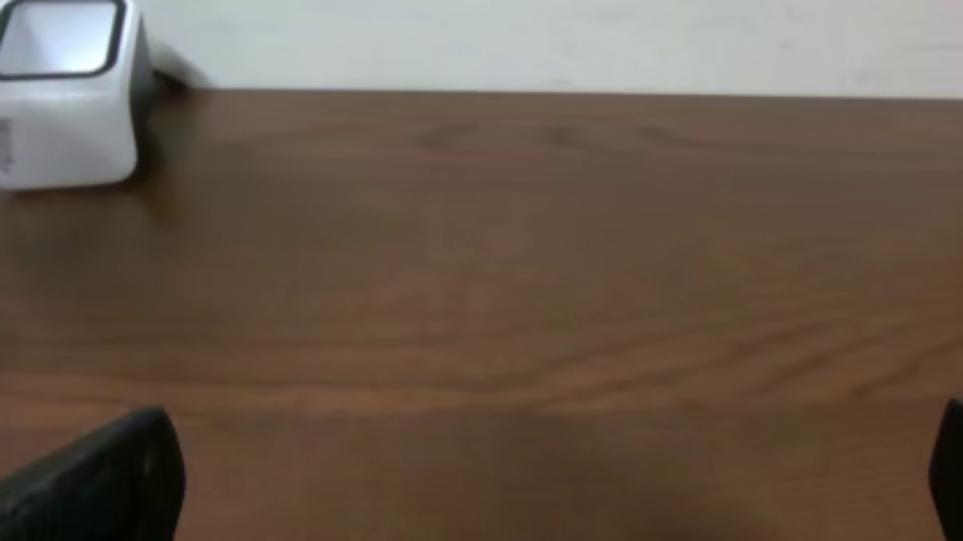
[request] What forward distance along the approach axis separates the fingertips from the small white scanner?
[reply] Close to 33.8 cm.
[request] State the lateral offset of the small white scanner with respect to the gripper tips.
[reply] Around 28.1 cm left.
